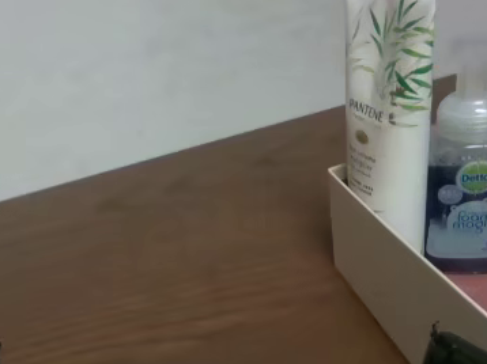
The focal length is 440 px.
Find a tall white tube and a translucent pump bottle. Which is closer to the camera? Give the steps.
Tall white tube: pixel (388, 3), depth ~ 22.6 cm
Translucent pump bottle: pixel (486, 151), depth ~ 27.0 cm
Comparison: 22.6 < 27.0
Closer to the camera: tall white tube
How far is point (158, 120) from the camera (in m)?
0.595
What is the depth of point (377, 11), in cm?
23.4
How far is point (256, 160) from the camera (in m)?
0.547
